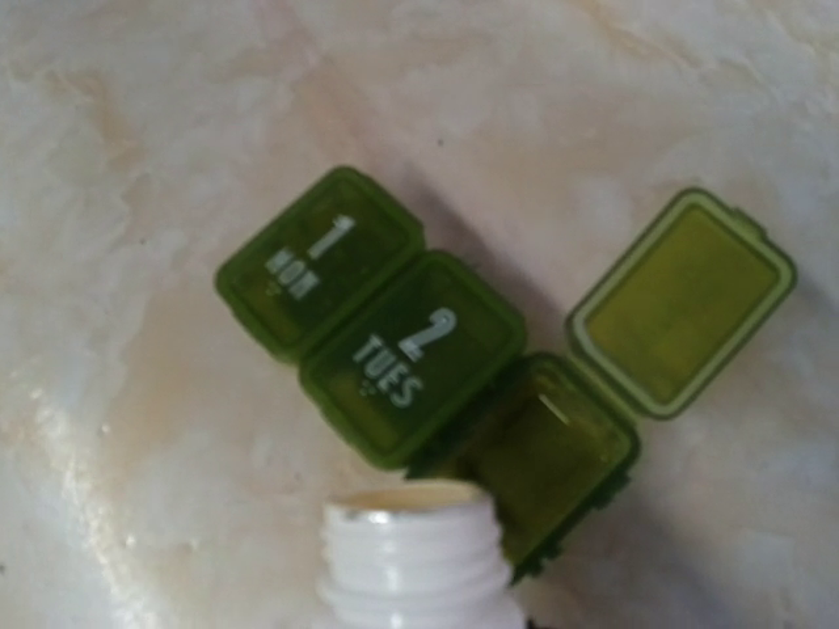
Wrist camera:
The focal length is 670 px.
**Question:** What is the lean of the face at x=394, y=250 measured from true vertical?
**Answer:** 86 deg.

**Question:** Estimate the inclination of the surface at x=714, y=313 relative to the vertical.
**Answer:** 71 deg.

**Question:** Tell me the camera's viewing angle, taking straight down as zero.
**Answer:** 20 deg.

